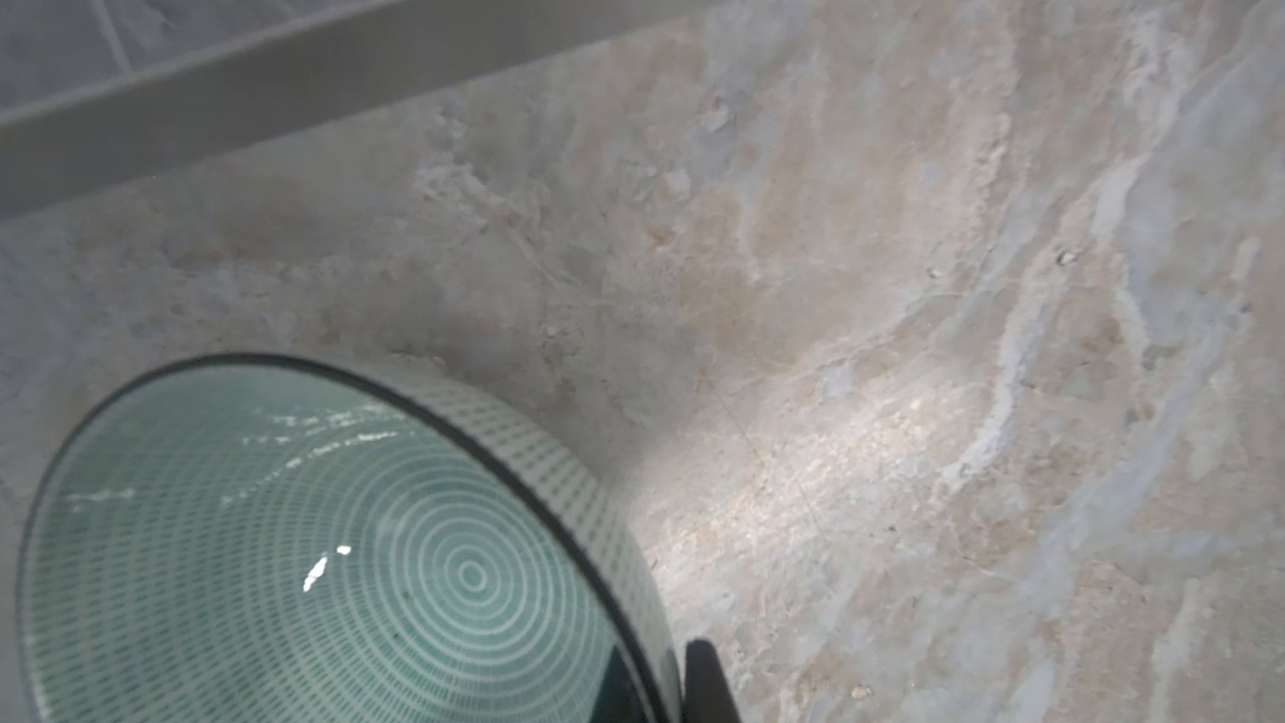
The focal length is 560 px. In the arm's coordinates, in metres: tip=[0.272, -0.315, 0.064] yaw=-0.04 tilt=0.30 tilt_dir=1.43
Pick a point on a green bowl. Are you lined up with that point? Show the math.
Green bowl: at (316, 614)
Spot straight below the gripper: (661, 518)
Gap right in the image ≈ -0.080 m
Gap up in the image ≈ -0.012 m
Image right, in the arm's axes = (cos(yaw), sin(yaw)) = (cos(-0.04), sin(-0.04)) = (0.999, -0.040)
Image up, in the arm's axes = (-sin(yaw), cos(yaw)) = (0.040, 0.999)
Move = gap right · image right + gap up · image up = -0.080 · (0.999, -0.040) + (-0.012) · (0.040, 0.999) = (-0.080, -0.009) m
New position = tip + move = (0.272, -0.315) + (-0.080, -0.009) = (0.192, -0.324) m
Distance to move = √((-0.080)² + (-0.009)²) = 0.081 m
Lined up (within 0.02 m)? 0.081 ≥ 0.02, so no
